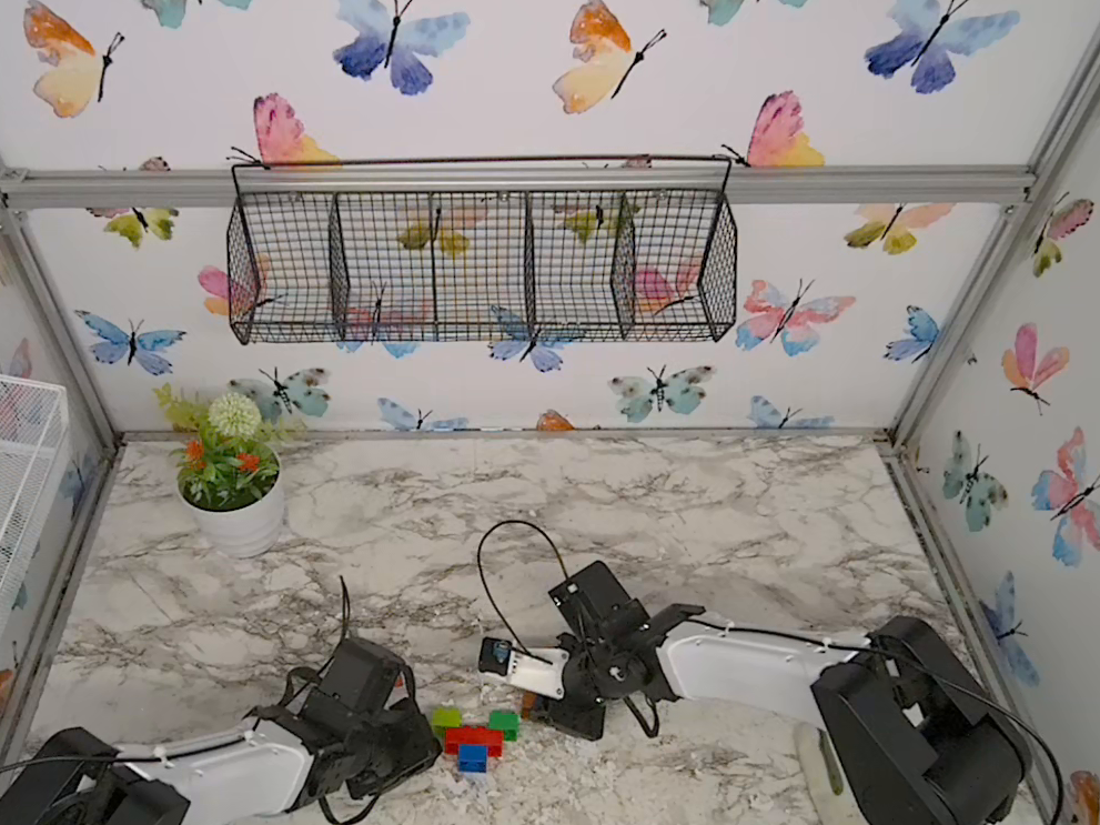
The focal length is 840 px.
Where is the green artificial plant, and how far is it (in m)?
(228, 458), 0.988 m
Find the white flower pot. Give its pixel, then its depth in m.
(241, 530), 1.046 m
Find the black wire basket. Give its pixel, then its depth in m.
(494, 247), 0.990 m
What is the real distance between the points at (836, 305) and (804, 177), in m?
0.223
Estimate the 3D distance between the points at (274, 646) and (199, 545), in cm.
19.6
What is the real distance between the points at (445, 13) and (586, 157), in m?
0.213
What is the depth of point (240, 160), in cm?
95.3
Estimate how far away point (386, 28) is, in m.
0.852
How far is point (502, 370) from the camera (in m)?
1.192
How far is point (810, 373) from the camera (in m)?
1.172
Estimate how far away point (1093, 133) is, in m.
0.892
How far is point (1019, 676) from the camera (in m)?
1.023
